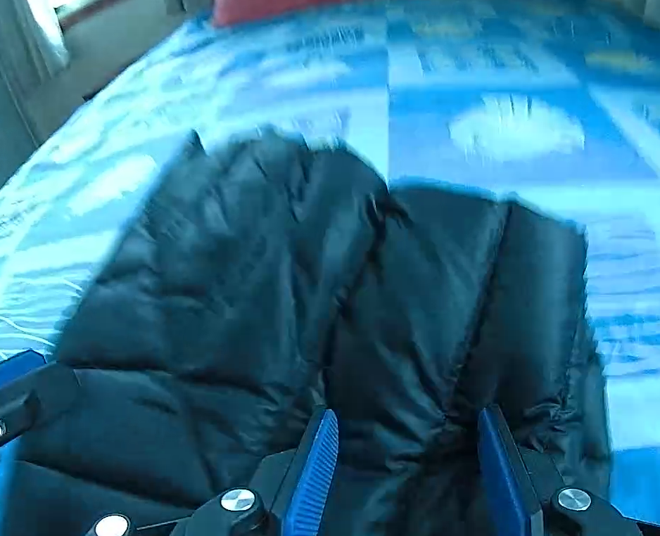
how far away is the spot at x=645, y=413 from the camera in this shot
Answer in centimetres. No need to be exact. 17 cm
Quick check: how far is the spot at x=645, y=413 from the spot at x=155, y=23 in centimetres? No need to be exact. 212 cm
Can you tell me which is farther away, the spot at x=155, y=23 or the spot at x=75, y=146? the spot at x=155, y=23
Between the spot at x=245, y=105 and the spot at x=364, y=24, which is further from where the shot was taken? the spot at x=364, y=24
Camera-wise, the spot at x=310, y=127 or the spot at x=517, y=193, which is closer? the spot at x=517, y=193
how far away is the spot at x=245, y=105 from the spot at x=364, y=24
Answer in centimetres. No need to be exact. 40 cm
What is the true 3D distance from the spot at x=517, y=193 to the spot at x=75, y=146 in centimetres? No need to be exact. 79 cm
